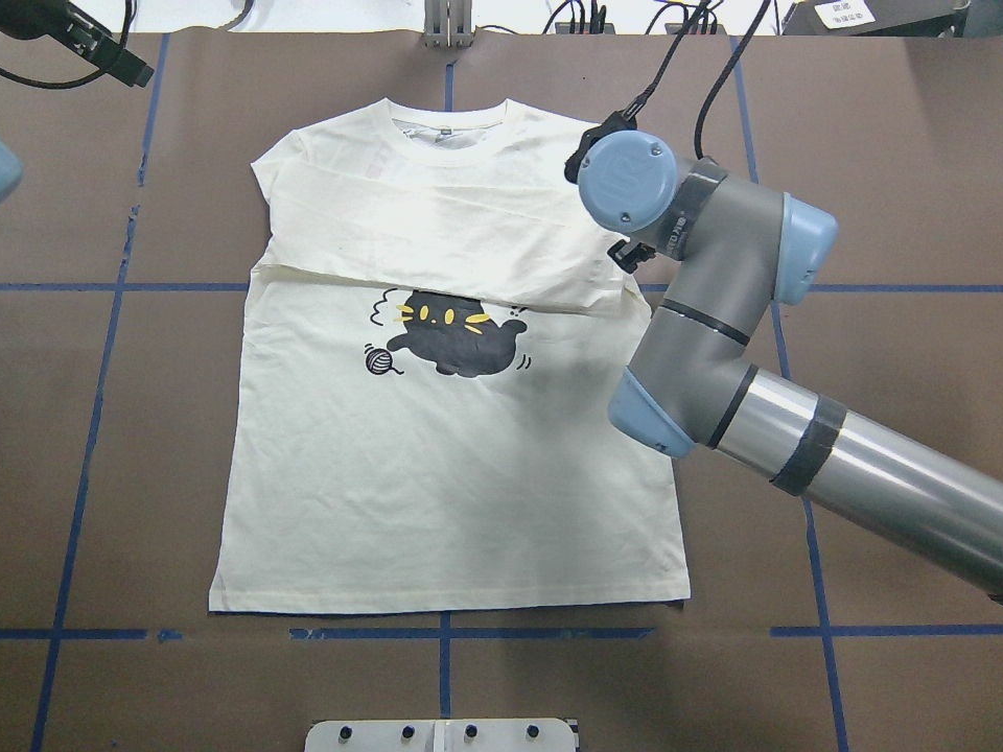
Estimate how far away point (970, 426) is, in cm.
84.0
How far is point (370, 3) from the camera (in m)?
1.202
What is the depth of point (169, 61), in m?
1.017
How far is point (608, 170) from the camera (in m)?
0.563
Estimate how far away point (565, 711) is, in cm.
73.3
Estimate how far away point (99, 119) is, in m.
0.979
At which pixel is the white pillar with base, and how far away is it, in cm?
(442, 734), 69.9 cm
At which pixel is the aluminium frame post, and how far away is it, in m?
(447, 23), 0.991 m
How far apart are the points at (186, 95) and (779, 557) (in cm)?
93.8
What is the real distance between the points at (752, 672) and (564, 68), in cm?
80.0
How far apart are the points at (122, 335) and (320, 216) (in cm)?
27.7
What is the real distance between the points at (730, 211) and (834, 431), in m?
0.179
